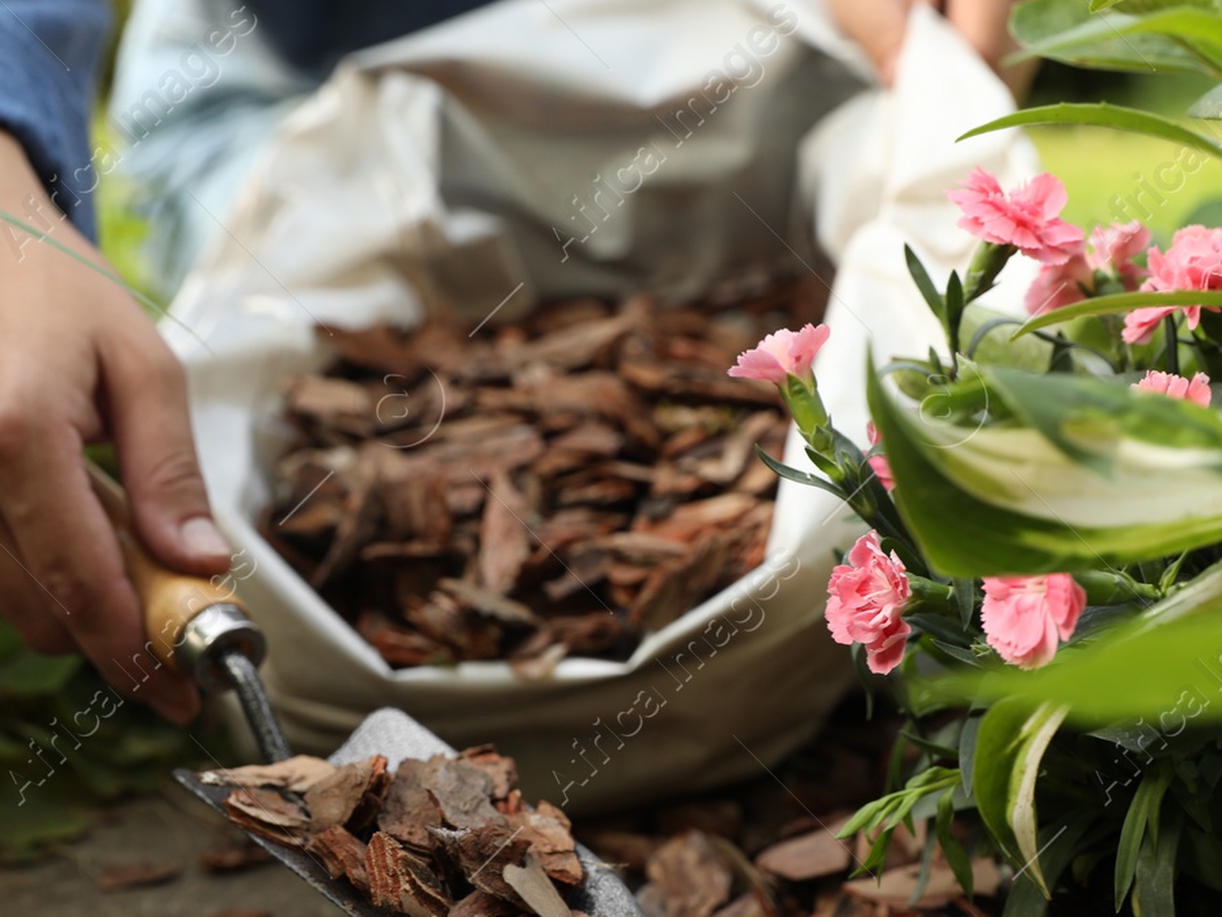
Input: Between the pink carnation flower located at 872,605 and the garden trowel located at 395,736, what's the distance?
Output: Roughly 18.2 cm
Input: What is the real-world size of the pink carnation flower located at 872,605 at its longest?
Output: Roughly 3.5 cm
